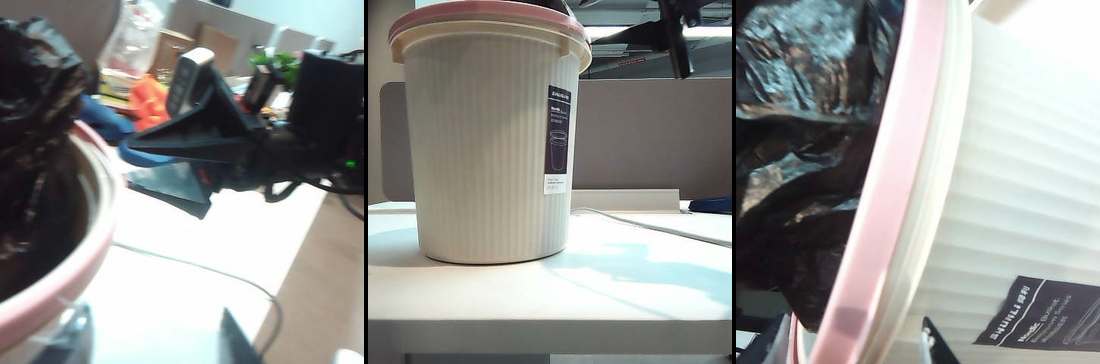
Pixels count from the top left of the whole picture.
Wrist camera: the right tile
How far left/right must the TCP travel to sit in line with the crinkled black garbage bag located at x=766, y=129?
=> Laterally, the crinkled black garbage bag located at x=766, y=129 lies away from the gripper tips by 3.8 centimetres to the left.
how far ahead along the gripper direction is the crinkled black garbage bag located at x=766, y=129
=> Along the gripper's pointing direction, the crinkled black garbage bag located at x=766, y=129 lies ahead of the fingertips by 6.0 centimetres.
